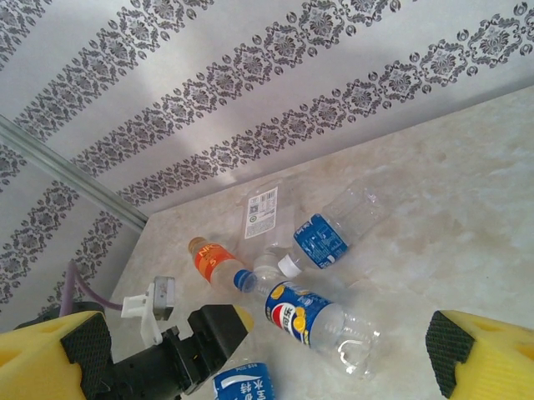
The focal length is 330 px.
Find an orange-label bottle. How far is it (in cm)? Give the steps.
Position in the image: (212, 254)
Edge pixels: (198, 270), (223, 248)
Span in the image = √((223 - 198)² + (270 - 248)²) = 33 px
Real span ≈ 5.2 cm
Depth = focal length × real span / span in the image = 330 × 5.2 / 33 = 52.0 cm
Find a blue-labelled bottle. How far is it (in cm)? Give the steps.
Position in the image: (371, 197)
Edge pixels: (283, 273), (402, 170)
Span in the image = √((402 - 283)² + (273 - 170)²) = 157 px
Real span ≈ 22.7 cm
Depth = focal length × real span / span in the image = 330 × 22.7 / 157 = 47.7 cm
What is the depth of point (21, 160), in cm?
74.1
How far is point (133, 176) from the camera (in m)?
0.798
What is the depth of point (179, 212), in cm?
81.6
